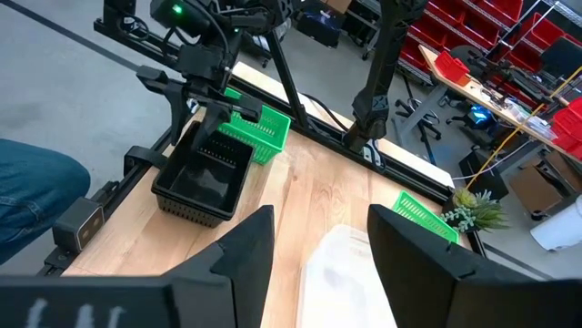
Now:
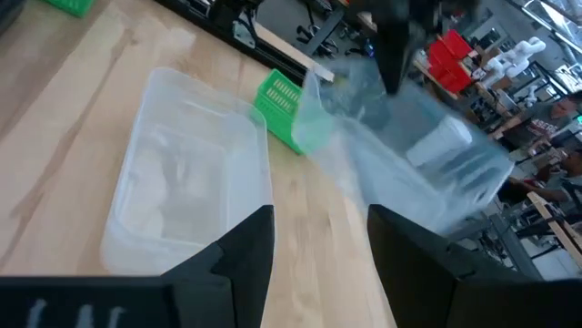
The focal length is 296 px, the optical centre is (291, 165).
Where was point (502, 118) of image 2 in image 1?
out of view
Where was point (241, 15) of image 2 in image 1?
[368, 141]
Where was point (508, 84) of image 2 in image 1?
out of view
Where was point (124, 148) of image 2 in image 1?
[298, 276]
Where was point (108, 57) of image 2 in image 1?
[281, 195]
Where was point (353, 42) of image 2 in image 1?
[454, 109]
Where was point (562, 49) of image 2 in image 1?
out of view
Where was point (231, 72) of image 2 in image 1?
[362, 190]
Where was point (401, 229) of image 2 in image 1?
on the gripper
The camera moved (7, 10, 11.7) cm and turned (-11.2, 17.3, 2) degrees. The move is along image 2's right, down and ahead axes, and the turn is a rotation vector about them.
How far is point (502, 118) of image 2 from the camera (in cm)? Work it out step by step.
Same point in image 1: out of view, so can't triangulate
Depth by eye ≈ 329.7 cm
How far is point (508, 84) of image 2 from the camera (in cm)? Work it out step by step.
Same point in image 1: out of view, so can't triangulate
Depth by eye ≈ 298.2 cm
